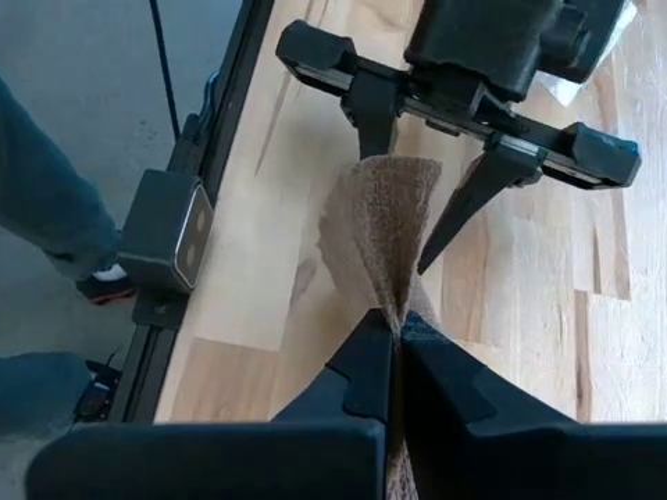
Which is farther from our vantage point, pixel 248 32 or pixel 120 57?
pixel 120 57

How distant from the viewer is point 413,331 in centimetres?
9.1

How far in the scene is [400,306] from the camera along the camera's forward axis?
0.093 meters

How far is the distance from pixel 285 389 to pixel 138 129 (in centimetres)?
105.2

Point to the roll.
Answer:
(385, 209)

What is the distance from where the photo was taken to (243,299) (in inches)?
9.55

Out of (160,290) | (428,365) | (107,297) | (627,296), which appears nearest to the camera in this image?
(428,365)

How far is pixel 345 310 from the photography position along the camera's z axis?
0.821 feet

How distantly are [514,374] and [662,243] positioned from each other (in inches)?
6.15

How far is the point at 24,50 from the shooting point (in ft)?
3.680

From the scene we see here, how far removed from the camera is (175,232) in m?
0.194

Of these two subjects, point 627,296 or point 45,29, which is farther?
point 45,29

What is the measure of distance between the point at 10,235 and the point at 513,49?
3.646 ft

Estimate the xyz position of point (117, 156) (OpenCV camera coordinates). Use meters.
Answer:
(-0.510, -0.222, 1.080)

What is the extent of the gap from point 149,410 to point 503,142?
212 mm

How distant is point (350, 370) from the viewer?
7.4cm

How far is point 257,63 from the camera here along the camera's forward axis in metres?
0.294

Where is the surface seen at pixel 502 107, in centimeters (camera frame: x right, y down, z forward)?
(8.0, -6.7, 20.8)
